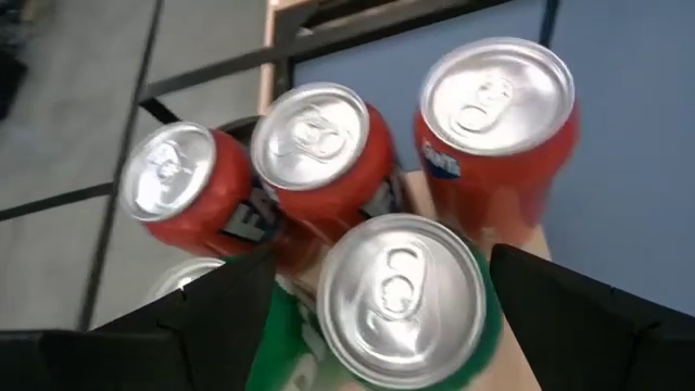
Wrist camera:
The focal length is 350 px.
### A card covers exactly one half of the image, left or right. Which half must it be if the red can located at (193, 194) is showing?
Right

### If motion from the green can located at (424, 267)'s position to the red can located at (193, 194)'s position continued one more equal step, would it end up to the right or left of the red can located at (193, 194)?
Left

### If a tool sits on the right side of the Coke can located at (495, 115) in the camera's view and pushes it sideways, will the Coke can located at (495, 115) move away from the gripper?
No

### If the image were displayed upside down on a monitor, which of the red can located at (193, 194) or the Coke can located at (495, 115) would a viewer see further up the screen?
The red can

